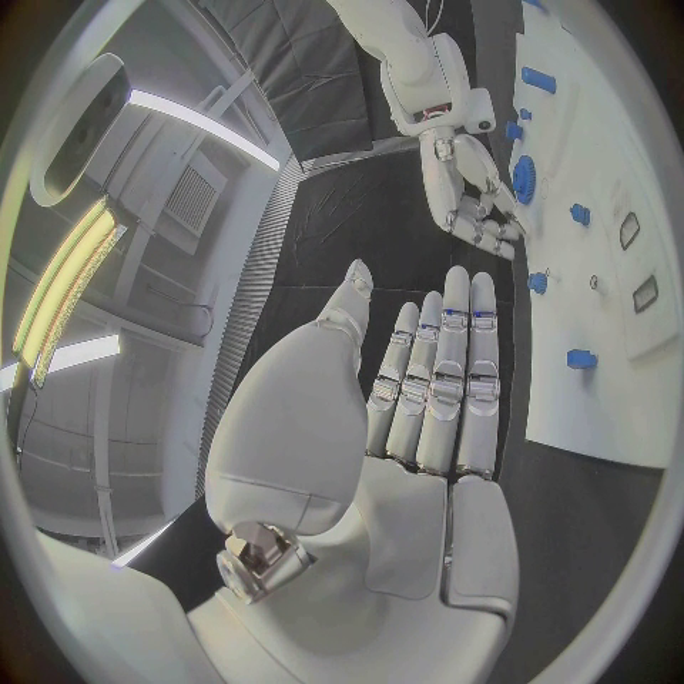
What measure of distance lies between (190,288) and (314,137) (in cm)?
172.3

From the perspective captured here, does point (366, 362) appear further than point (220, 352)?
No

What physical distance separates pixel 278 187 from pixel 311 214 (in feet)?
2.456

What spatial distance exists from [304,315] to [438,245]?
711 mm

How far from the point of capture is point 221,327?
4.879 ft

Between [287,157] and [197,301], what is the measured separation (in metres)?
1.530

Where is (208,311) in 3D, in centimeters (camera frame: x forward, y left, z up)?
(159.2, 132.8, 26.3)

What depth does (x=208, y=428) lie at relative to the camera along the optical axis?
4.402 feet

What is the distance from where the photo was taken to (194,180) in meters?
1.415

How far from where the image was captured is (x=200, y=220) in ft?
5.293

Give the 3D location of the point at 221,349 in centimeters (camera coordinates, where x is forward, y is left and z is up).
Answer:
(142.4, 103.7, -3.2)

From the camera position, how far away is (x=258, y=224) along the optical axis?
1.542 meters

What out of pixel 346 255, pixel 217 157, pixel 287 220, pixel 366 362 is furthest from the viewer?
pixel 217 157

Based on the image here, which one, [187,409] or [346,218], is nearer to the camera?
[346,218]

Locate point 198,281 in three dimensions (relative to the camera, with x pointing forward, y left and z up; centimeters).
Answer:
(167.7, 157.1, 54.7)

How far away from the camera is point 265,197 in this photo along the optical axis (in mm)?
1614

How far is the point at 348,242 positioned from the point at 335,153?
2.374 ft

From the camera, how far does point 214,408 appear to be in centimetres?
134.1

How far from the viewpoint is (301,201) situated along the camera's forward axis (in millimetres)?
1243

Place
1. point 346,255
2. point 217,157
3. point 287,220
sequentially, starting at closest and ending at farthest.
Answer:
point 346,255 → point 287,220 → point 217,157

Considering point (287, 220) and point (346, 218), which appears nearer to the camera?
point (346, 218)

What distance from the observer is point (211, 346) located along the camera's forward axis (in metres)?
1.508

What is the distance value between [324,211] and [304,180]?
0.467m
